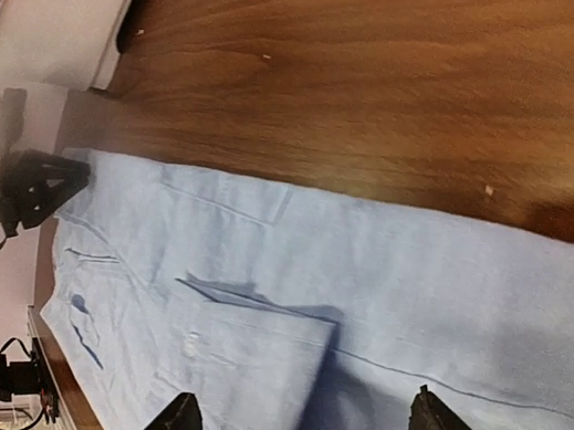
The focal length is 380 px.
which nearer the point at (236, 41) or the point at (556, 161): The point at (556, 161).
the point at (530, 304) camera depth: 3.8 inches.
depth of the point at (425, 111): 5.4 inches.
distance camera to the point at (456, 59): 5.0 inches.
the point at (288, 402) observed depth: 6.0 inches.
